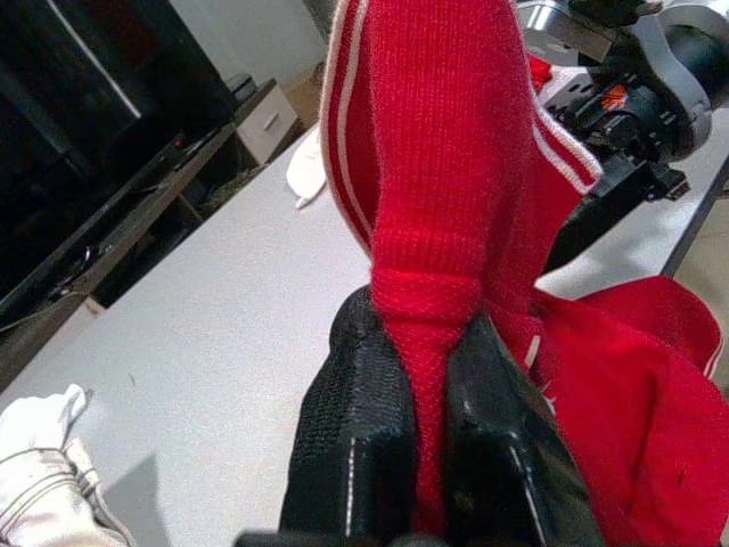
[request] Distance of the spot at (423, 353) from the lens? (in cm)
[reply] 6.5
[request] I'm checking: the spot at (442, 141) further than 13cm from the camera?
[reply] No.
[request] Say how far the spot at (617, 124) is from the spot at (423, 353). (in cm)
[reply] 18.6
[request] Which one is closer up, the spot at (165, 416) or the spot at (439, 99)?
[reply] spot at (439, 99)
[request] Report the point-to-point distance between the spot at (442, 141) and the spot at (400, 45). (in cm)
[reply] 1.7
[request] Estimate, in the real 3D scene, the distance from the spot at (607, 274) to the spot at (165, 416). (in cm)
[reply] 40.6
